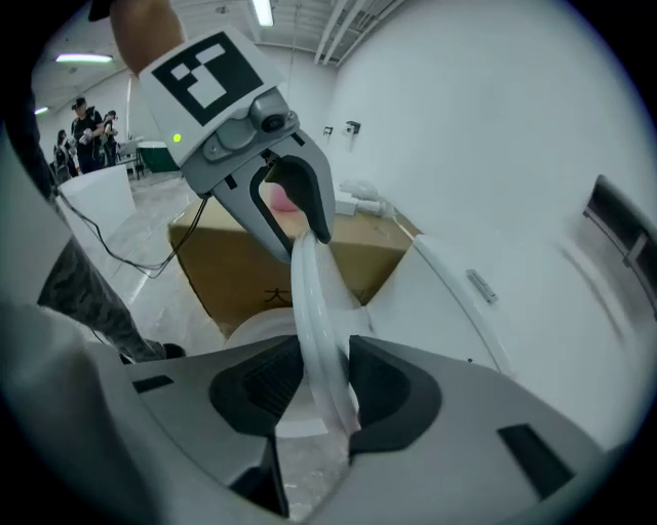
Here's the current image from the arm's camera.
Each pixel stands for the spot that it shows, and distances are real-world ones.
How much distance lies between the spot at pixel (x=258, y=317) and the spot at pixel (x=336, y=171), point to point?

Roughly 71.2 inches

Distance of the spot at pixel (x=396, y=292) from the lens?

Roughly 15.7 inches

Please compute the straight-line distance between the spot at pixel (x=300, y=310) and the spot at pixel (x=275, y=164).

Roughly 5.3 inches

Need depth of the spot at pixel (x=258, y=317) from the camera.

Roughly 17.0 inches

